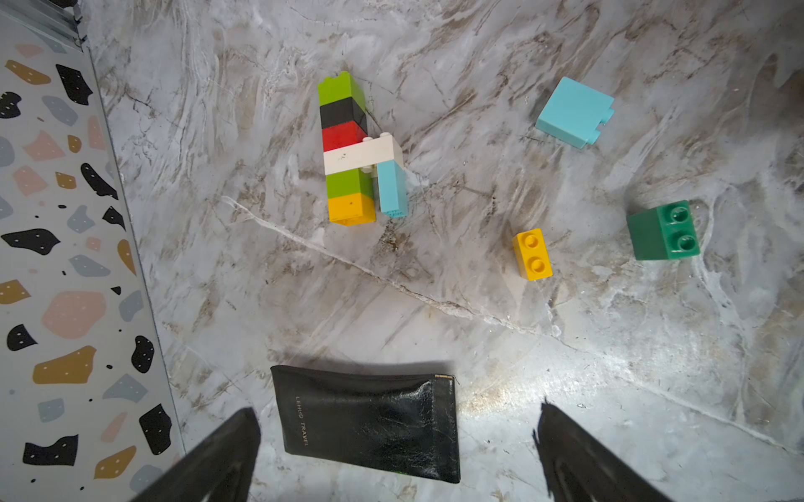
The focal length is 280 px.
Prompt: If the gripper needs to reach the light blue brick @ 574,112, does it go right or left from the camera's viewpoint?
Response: Right

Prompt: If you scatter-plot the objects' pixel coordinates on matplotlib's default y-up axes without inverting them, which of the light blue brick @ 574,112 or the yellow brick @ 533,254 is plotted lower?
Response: The light blue brick

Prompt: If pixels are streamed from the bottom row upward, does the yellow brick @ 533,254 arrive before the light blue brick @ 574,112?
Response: Yes

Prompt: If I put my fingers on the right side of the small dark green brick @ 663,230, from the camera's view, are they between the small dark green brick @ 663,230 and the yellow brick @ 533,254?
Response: No

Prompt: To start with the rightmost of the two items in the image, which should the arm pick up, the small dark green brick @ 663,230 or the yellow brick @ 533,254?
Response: The small dark green brick

